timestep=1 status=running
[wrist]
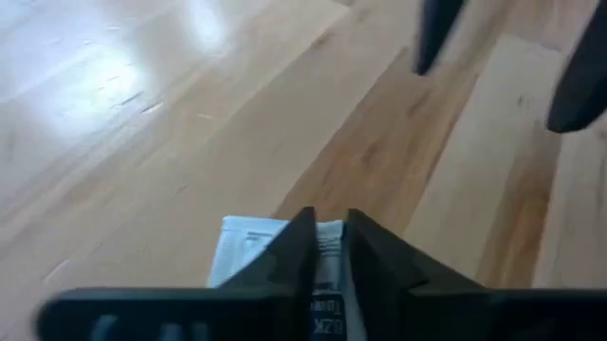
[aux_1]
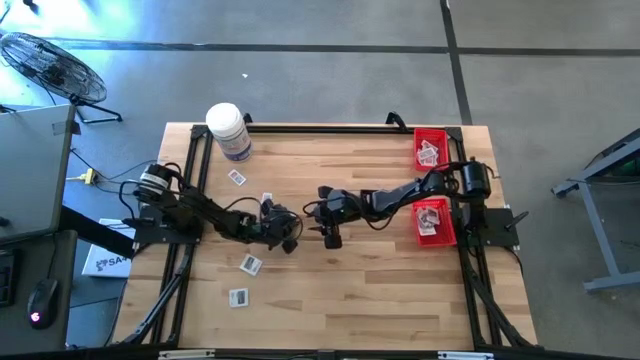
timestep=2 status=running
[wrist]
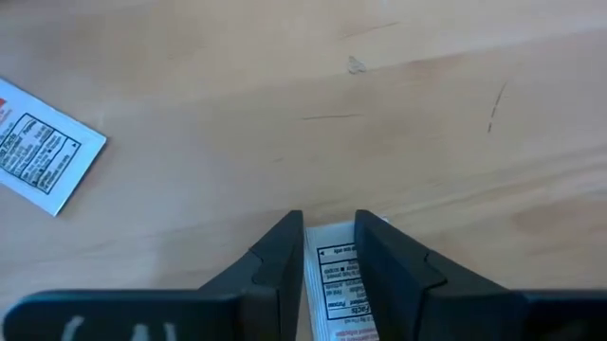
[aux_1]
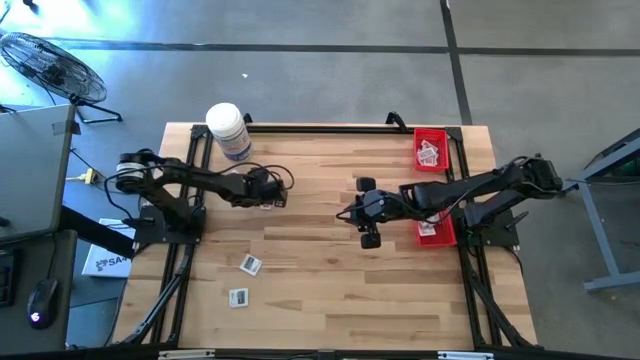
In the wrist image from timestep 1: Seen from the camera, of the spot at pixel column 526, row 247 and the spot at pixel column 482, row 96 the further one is the spot at pixel column 482, row 96.
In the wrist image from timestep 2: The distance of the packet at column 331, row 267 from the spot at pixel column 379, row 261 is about 1 in.
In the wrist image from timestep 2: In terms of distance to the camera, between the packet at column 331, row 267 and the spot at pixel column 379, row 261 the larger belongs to the packet at column 331, row 267.
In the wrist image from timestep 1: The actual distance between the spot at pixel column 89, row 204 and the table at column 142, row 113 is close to 2 in.
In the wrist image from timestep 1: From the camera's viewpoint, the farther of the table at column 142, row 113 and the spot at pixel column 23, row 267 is the table at column 142, row 113.
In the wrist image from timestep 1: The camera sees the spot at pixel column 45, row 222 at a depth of 5 in.
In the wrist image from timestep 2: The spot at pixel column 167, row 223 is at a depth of 4 in.
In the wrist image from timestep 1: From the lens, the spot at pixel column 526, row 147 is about 6 in away.
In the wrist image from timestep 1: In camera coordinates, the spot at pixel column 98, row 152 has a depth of 5 in.
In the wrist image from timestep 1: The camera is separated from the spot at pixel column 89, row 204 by 5 in.
